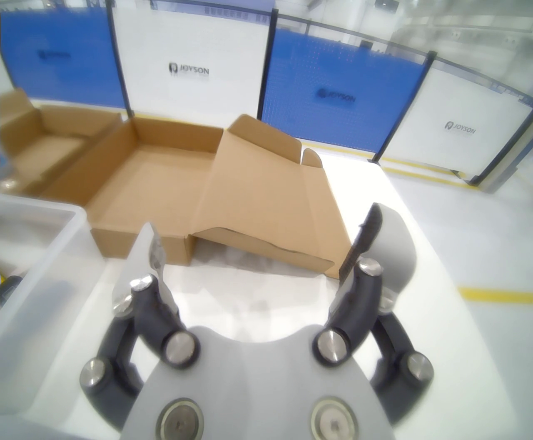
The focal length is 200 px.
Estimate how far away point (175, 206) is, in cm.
36.3
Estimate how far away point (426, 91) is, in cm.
196.1
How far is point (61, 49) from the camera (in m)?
1.849
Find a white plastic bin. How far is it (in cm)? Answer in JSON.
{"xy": [58, 261], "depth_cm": 18.1}
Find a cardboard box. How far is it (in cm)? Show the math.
Position in the image: (239, 187)
Edges: (60, 177), (334, 200)
Apparent size = sqrt((334 - 60)**2 + (200 - 177)**2) = 275 px
Physical size ~ 49.1 cm
Distance from the camera = focal length * physical size / apparent size = 200 * 49.1 / 275 = 35.7 cm
